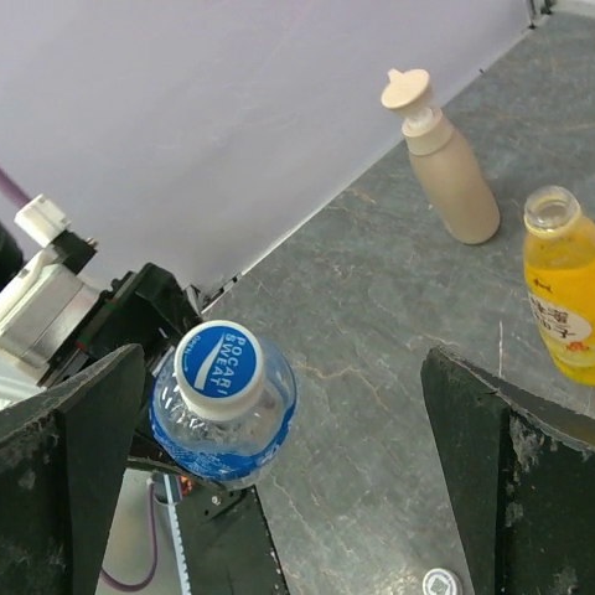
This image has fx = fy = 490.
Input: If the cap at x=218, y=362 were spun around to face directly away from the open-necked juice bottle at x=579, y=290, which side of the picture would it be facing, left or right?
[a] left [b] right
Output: a
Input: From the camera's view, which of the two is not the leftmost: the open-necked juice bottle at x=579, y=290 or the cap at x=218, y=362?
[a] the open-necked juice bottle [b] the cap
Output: a
